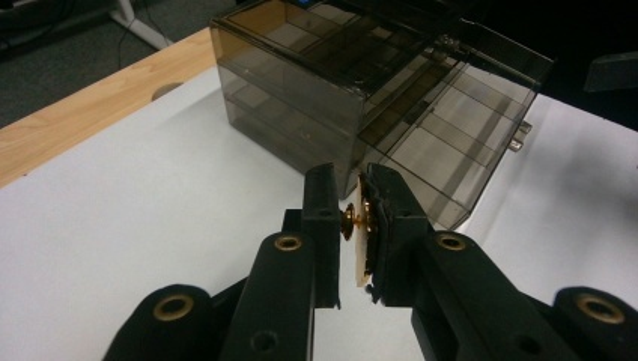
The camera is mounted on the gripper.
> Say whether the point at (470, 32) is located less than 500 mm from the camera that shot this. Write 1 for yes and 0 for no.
1
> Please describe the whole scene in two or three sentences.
A black gripper with brass-coloured joints holds a small item with a pale flat part and shiny gold-coloured parts between its fingers. Behind it, a smoky transparent box with divided compartments stands on a white surface. A strip of light wood and a dark floor are visible in the upper left.
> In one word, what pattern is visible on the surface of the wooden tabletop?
Grain
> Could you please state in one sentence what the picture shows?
The picture shows a black gripper grasping a small gold-coloured item in front of a translucent, compartmented container on a white surface.
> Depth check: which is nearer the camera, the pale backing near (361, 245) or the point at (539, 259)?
The pale backing near (361, 245).
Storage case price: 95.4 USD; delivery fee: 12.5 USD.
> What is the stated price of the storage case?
It is 95.4 USD.
